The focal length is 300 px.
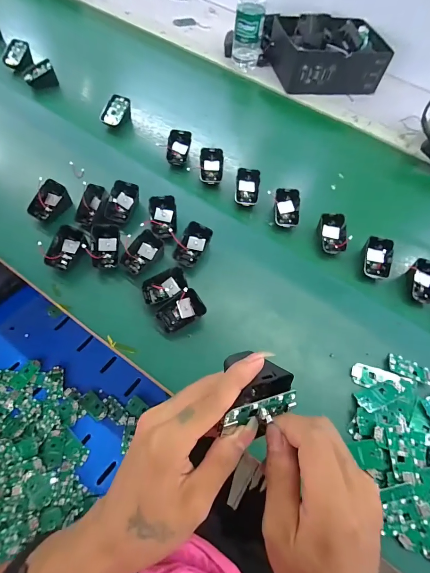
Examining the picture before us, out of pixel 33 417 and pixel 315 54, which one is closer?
pixel 33 417

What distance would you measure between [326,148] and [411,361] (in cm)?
65.6

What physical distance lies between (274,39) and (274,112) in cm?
16.1

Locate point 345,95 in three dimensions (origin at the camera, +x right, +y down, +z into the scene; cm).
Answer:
(32.7, -47.9, 74.8)

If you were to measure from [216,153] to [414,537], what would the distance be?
62.7 centimetres

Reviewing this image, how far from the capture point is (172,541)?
17.7cm

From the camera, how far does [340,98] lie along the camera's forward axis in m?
0.743

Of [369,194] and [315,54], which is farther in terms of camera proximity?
[369,194]

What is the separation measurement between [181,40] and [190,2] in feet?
0.852

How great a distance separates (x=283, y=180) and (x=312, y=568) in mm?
953

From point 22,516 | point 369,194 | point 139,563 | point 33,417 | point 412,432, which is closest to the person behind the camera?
point 139,563

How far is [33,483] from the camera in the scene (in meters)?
0.520

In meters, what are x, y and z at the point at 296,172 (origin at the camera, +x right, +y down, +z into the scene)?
(0.256, -0.358, 0.935)

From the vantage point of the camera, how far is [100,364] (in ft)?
2.068

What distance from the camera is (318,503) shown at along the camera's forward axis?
165 mm

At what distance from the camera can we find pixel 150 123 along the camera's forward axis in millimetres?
654

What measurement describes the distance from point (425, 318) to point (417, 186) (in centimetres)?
39.5

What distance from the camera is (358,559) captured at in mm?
162

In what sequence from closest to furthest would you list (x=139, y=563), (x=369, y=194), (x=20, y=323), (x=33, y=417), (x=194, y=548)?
(x=139, y=563), (x=194, y=548), (x=33, y=417), (x=20, y=323), (x=369, y=194)

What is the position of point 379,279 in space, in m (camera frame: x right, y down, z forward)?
(0.278, -0.012, 0.506)

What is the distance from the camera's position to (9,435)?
1.826 ft

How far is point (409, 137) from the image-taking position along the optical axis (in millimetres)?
677
